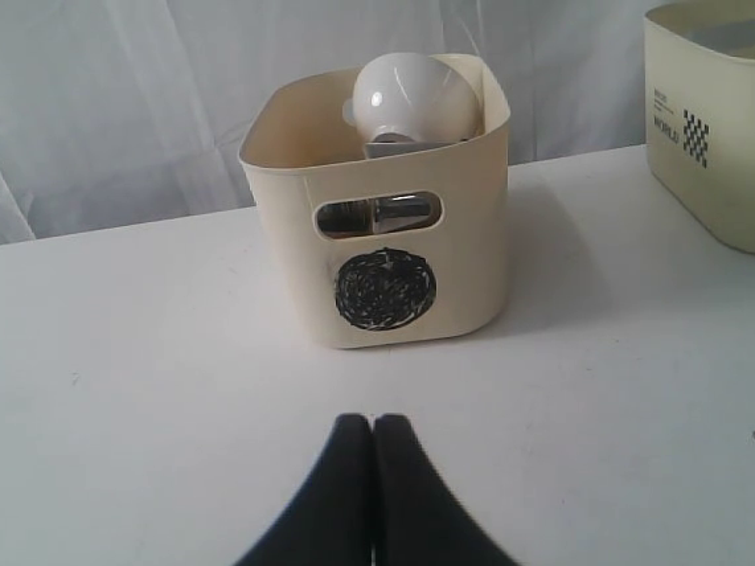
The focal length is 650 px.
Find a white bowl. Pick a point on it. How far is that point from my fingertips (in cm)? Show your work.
Where the fingertips would meet: pixel (372, 461), depth ≈ 12.0 cm
White bowl: pixel (410, 98), depth ≈ 50.7 cm
Ahead = object depth − fingertip depth = 50.7 − 12.0 = 38.7 cm
Right of the fingertips ≈ 3.5 cm
Down from the fingertips ≈ -17.9 cm
Total distance = √(ahead² + right² + down²) = √(38.7² + 3.5² + (-17.9)²) = 42.8 cm
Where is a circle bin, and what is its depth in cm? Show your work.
Position in the image: (425, 283)
Opposite edges: (263, 224), (505, 186)
Apparent size = √((505 − 263)² + (224 − 186)²) = 245 px
Actual size ≈ 15.4 cm
Distance = focal length × actual size / apparent size = 650 × 15.4 / 245 = 40.9 cm
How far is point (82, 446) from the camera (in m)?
0.420
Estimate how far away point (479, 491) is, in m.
0.335
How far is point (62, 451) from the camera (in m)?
0.419
